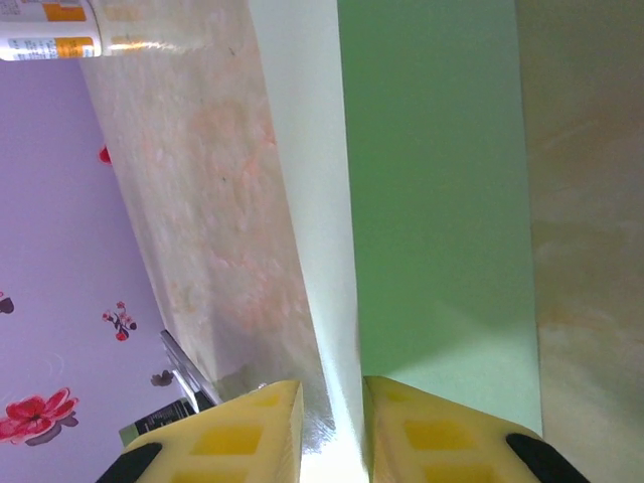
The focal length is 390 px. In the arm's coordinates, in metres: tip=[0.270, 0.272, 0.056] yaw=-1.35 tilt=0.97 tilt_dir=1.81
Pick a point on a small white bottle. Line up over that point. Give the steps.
Small white bottle: pixel (60, 28)
Where the gripper would land: (426, 341)
Error right in the image ~ -0.412 m
Error up in the image ~ 0.103 m
Image right, in the arm's axes = (cos(yaw), sin(yaw)) = (cos(-1.35), sin(-1.35)) = (0.219, -0.976)
Image up, in the arm's axes = (-sin(yaw), cos(yaw)) = (0.976, 0.219)
Move = error right * image right + error up * image up = -0.412 * (0.219, -0.976) + 0.103 * (0.976, 0.219) = (0.010, 0.425) m
Goal = tip + move = (0.270, 0.272) + (0.010, 0.425) = (0.280, 0.697) m
Distance to move = sqrt(0.010**2 + 0.425**2) = 0.425 m
Lined up before the move (within 0.02 m)? 0.425 >= 0.02, so no
